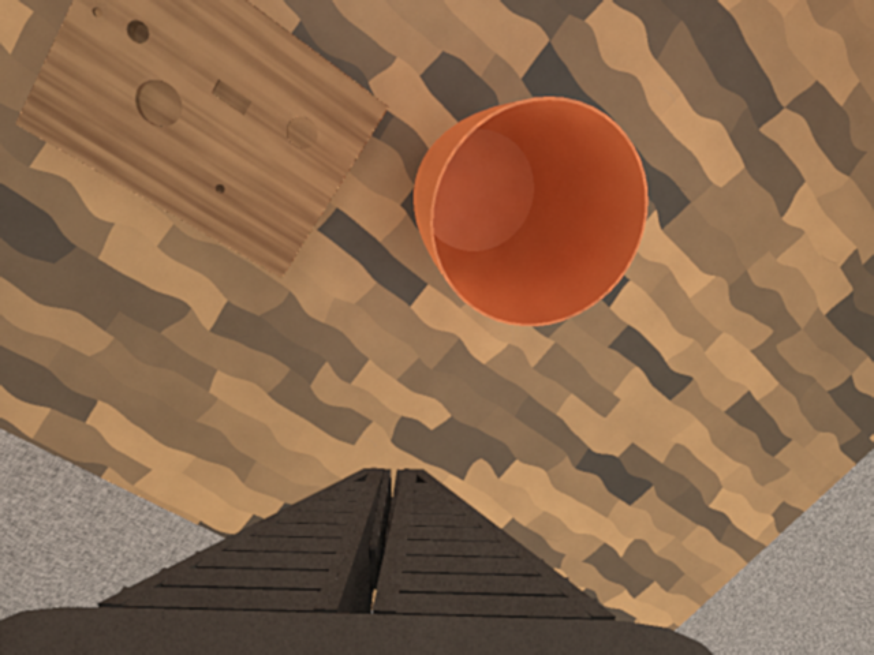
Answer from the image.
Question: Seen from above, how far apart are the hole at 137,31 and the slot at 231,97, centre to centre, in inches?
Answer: 2

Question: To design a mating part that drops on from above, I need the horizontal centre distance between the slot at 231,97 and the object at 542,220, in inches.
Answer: 6

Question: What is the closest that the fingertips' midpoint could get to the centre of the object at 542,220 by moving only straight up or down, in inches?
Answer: 3

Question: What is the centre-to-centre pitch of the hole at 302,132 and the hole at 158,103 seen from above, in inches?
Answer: 3

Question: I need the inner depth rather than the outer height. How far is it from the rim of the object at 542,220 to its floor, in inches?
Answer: 5

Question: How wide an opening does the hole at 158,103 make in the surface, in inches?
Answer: 1

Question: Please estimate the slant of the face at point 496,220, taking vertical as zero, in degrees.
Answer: 90

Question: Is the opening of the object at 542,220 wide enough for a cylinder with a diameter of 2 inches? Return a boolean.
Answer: true

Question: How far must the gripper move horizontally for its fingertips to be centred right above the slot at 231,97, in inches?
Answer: 4

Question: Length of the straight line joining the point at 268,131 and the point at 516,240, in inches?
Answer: 6

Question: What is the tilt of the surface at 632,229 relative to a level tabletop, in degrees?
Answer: 90

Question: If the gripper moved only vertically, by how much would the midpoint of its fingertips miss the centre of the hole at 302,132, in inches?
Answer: 3

